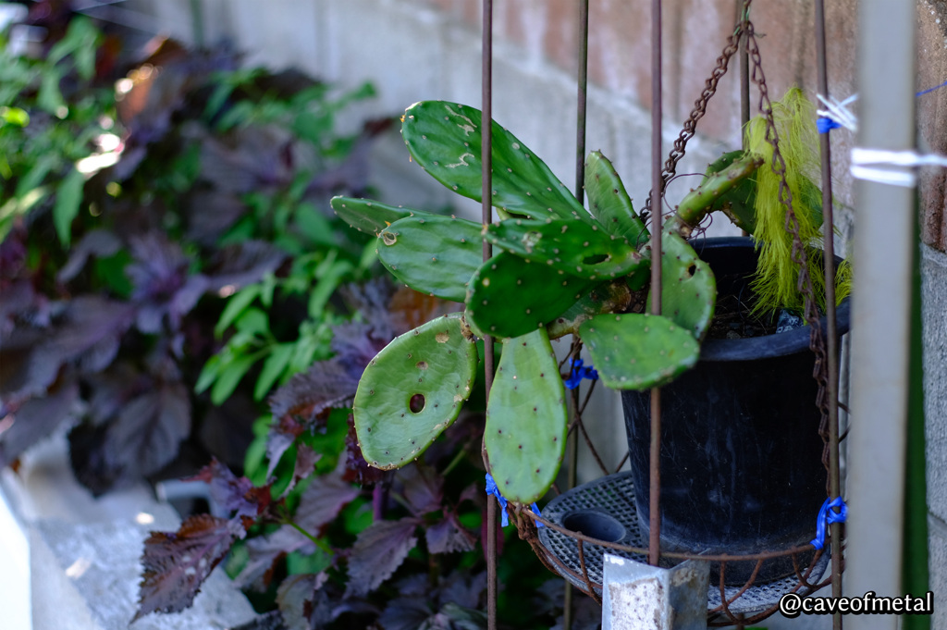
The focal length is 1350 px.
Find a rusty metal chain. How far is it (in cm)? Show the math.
Location: (797, 245)
Edges: (748, 22), (828, 469)
Size in pixels = √((828 − 748)² + (469 − 22)²) = 454 px
True size ≈ 33.7 cm
Distance = focal length × true size ÷ size in pixels = 1350 × 33.7 ÷ 454 = 100.2 cm
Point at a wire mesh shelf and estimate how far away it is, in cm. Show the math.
Location: (628, 532)
Edges: (543, 509), (806, 594)
Size in pixels = √((806 − 543)² + (594 − 509)²) = 276 px
True size ≈ 24.4 cm
Distance = focal length × true size ÷ size in pixels = 1350 × 24.4 ÷ 276 = 119.3 cm
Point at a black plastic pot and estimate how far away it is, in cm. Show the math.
Location: (735, 438)
Edges: (729, 581), (746, 240)
Size in pixels = √((746 − 729)² + (581 − 240)²) = 341 px
True size ≈ 27.2 cm
Distance = focal length × true size ÷ size in pixels = 1350 × 27.2 ÷ 341 = 107.7 cm
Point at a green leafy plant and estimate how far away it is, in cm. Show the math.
Location: (528, 294)
Edges: (354, 408), (752, 154)
Size in pixels = √((752 − 354)² + (408 − 154)²) = 472 px
True size ≈ 37.5 cm
Distance = focal length × true size ÷ size in pixels = 1350 × 37.5 ÷ 472 = 107.3 cm
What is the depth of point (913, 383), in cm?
85.3
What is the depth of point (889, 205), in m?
0.839
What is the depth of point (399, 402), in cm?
114.1
